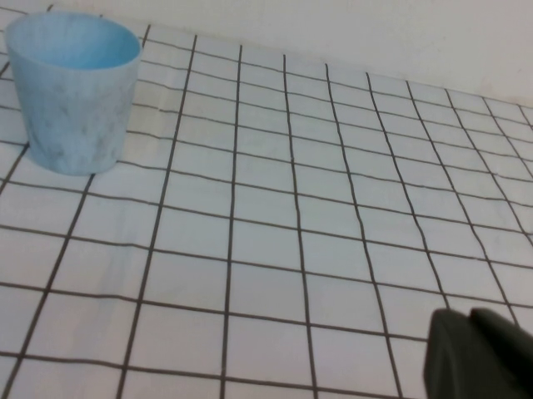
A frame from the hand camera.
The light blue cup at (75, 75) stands three inches high.
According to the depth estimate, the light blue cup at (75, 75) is eleven inches from the camera.
